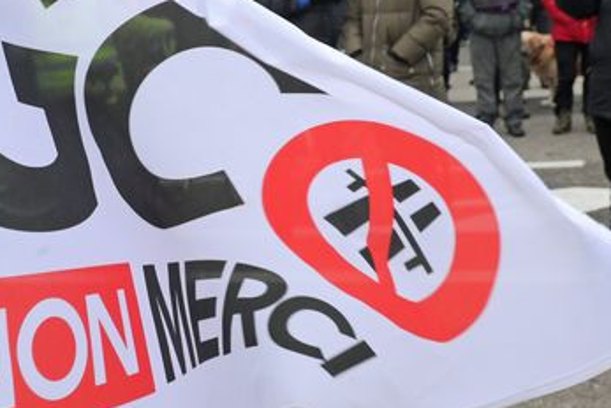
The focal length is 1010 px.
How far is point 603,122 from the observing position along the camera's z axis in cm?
426

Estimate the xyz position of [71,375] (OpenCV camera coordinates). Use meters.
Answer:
(-0.40, 0.30, 1.72)

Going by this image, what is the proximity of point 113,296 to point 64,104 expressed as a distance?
35cm

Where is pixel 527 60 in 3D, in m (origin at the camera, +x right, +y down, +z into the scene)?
(2.17, -1.41, 10.10)

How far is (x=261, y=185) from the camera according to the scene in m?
1.94

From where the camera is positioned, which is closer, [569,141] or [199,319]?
[199,319]

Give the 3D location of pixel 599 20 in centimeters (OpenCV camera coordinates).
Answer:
(119, -75, 417)

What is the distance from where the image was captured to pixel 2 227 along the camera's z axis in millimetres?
1679

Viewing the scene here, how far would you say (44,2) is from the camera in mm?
1727

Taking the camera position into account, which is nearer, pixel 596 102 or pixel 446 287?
pixel 446 287

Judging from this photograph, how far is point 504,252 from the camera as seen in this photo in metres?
2.08

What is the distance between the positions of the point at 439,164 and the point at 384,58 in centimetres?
331

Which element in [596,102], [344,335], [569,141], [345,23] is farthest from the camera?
[569,141]

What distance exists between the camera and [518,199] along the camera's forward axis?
2097mm

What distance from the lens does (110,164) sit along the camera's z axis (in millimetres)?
1818

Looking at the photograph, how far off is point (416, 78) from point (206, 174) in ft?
11.6

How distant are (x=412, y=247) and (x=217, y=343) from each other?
0.44 metres

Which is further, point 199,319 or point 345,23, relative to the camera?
point 345,23

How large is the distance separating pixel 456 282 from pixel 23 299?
86 centimetres

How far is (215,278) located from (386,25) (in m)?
3.55

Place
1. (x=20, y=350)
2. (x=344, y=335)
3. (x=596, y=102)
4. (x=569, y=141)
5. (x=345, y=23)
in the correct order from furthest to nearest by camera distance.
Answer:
(x=569, y=141), (x=345, y=23), (x=596, y=102), (x=344, y=335), (x=20, y=350)

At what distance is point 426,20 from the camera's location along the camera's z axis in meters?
5.18

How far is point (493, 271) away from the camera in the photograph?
208cm
